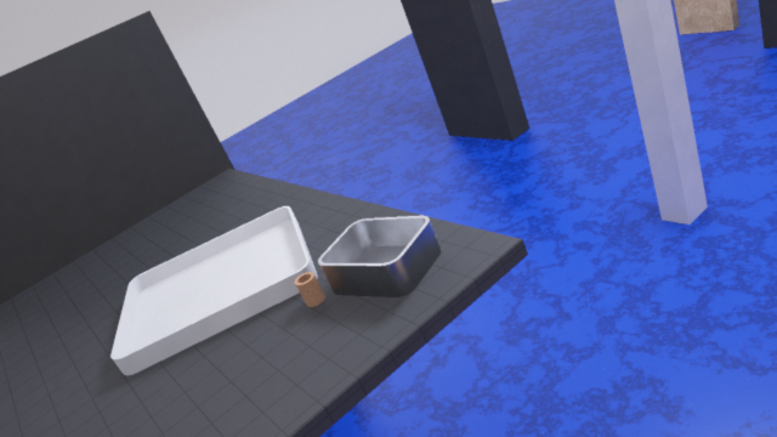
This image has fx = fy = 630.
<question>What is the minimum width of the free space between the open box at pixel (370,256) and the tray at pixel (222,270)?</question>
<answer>0.05 m.</answer>
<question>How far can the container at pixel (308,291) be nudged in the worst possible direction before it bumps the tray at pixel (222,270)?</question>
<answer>0.03 m.</answer>
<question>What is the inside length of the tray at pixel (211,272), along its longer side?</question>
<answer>0.32 m.</answer>
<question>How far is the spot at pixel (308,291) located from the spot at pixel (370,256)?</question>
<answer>0.12 m.</answer>
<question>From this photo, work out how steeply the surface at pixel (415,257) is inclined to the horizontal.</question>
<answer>90 degrees.</answer>
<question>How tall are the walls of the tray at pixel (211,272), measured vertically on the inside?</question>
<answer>0.03 m.</answer>
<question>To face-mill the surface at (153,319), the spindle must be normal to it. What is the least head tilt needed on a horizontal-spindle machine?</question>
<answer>90 degrees.</answer>
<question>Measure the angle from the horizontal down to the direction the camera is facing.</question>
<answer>25 degrees.</answer>
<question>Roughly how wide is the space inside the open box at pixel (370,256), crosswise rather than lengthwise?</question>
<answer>0.11 m.</answer>
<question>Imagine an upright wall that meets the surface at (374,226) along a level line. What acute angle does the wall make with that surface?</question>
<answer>2 degrees.</answer>
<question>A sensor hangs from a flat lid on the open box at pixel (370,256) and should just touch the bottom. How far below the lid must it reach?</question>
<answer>0.05 m.</answer>
